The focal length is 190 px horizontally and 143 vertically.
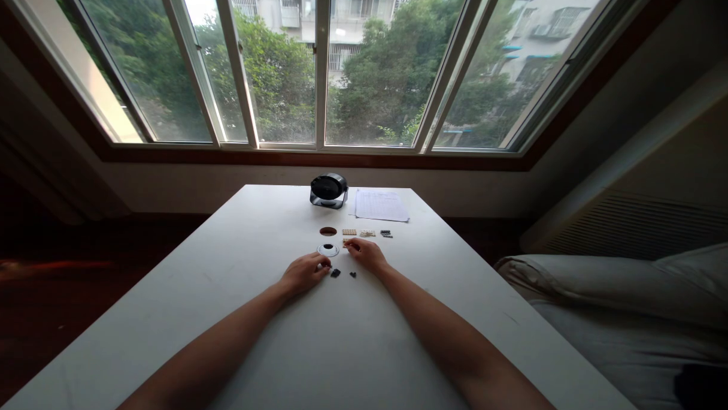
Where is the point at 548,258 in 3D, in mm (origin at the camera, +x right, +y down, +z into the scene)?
(836, 328, 1082)

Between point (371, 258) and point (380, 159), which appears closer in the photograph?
point (371, 258)

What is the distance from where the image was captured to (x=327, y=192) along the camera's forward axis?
0.745m

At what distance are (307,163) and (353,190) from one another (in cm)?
71.6

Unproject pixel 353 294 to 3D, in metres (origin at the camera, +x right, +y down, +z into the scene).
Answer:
(-0.028, 0.272, 0.443)

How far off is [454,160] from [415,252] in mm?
1343

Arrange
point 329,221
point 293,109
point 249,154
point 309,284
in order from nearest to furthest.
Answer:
1. point 309,284
2. point 329,221
3. point 249,154
4. point 293,109

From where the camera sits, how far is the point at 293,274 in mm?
405

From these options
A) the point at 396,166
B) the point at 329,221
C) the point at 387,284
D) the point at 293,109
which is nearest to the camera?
the point at 387,284

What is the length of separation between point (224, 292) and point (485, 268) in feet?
2.268

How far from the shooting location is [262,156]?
1290mm

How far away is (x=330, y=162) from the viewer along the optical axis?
4.762ft

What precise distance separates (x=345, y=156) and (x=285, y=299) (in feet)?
4.271

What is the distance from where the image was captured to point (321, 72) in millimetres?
973

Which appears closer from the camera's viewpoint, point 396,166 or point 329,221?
point 329,221

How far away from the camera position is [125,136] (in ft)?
4.040

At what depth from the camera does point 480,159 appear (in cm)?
169.7

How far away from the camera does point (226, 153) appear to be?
1.228 meters

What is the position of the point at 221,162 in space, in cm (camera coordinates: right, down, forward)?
(-114.2, -45.7, 129.7)

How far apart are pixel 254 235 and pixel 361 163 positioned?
118.3cm

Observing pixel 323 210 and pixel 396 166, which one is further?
pixel 396 166

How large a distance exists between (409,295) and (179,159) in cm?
192.3

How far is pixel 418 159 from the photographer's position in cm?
156.7
